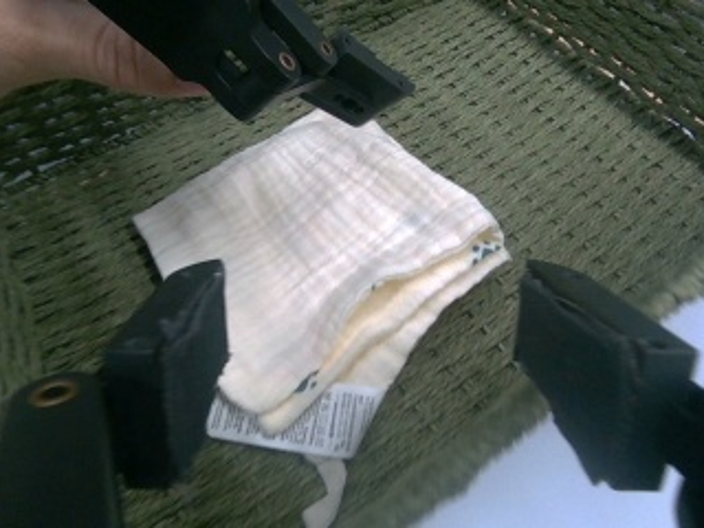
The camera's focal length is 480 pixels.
How much distance separates the camera from the white care label at pixel (306,423)? Answer in a sentence.
Answer:
The white care label at pixel (306,423) sits about 19.8cm away.
If you measured straight from the surface at (9,117) to the cloth at pixel (317,232) with a ruler, what would you get? Answer in a sentence.
Answer:
They're about 17.4cm apart.
From the camera, how far is the cloth at pixel (317,232)? Tell me briefly.
Answer:
About 23.4cm from the camera.
Quick one: the surface at (555,185) or the surface at (562,326), which is farther out from the camera? Answer in a sentence.
Answer:
I think the surface at (555,185).
Is the surface at (471,315) at less than 57cm from the camera?
Answer:
yes
At what distance from the camera does the surface at (254,315) appear? Tell me briefly.
Answer:
Estimated at 21.9cm.
depth from camera for the surface at (258,366)
Tell me briefly.
Answer:
20.5cm from the camera.
Depth estimate for the surface at (588,306), please. Tell me briefly.
Answer:
Looks like 8.0cm.
